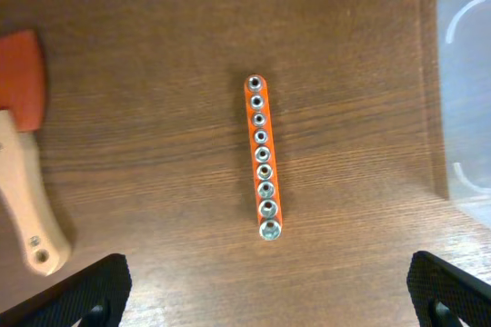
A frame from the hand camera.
With the camera looking straight north, which compass direction, east or west, leads from the close beige-handled orange scraper at (12,87) toward the orange socket rail at (266,191)? east
Copying the photo's arrangement of the close beige-handled orange scraper at (12,87) and the orange socket rail at (266,191) onto a shelf, which side would the close beige-handled orange scraper at (12,87) occupy, right or left? left
